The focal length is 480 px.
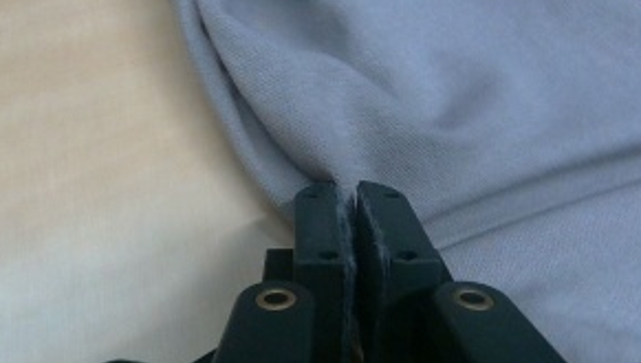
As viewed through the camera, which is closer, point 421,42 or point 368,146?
point 368,146

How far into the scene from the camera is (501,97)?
13.3cm

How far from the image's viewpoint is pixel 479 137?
0.118 metres

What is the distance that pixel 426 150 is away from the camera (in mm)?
111

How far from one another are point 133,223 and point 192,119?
3.3 centimetres

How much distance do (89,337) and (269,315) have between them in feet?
0.177

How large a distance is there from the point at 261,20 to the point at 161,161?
54mm

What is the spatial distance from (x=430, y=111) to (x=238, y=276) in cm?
6.2

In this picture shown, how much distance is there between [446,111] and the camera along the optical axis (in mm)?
124

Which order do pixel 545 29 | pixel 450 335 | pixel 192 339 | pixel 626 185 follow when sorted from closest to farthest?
pixel 450 335, pixel 192 339, pixel 626 185, pixel 545 29

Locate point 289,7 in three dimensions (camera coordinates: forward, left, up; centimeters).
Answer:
(15.3, 1.0, 5.4)

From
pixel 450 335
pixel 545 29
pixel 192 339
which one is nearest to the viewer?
pixel 450 335

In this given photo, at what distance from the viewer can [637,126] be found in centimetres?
13.5

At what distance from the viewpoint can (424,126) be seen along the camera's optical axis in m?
0.114

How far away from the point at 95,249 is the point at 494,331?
8.8 centimetres

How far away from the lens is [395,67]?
0.427 feet

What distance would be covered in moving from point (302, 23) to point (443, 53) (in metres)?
0.043

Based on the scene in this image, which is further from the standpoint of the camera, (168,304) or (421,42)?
(421,42)

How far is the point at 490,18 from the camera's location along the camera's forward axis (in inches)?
6.37

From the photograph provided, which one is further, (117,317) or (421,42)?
(421,42)

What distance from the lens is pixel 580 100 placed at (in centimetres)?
14.0

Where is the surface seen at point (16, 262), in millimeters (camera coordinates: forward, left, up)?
(104, 69, -18)

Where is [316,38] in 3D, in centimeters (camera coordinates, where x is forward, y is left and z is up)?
(14.3, 0.1, 4.2)
